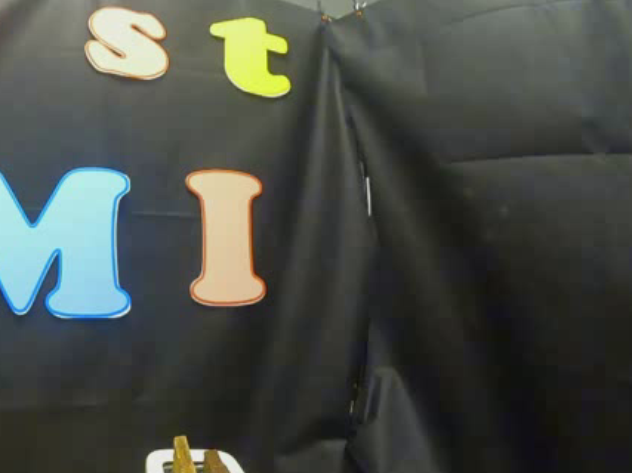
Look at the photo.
Operator: Is pixel 293,182 at less than 70 cm from the camera?
Robot: no
Operator: How far back from the lens is pixel 484,390? Roughly is fine.
Robot: ~82 cm
Operator: Could you estimate how far pixel 14,209 is from the camera? Roughly is fine.
Robot: ~73 cm
Operator: Measure pixel 14,209 to pixel 484,390, straight line. Roughly is fine.
Robot: ~95 cm
Operator: camera to pixel 52,42 distance pls
Roughly is fine.
Robot: ~85 cm
